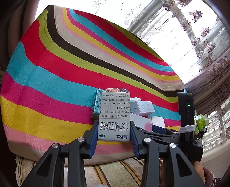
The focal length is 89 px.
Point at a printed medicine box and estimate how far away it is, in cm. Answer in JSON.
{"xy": [115, 115], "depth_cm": 10.9}
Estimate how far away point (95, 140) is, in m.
0.089
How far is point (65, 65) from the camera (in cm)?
21.5
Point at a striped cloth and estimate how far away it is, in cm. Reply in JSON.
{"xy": [50, 80], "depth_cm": 16.6}
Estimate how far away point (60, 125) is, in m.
0.148
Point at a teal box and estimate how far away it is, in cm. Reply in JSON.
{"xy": [97, 103], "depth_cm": 19.0}
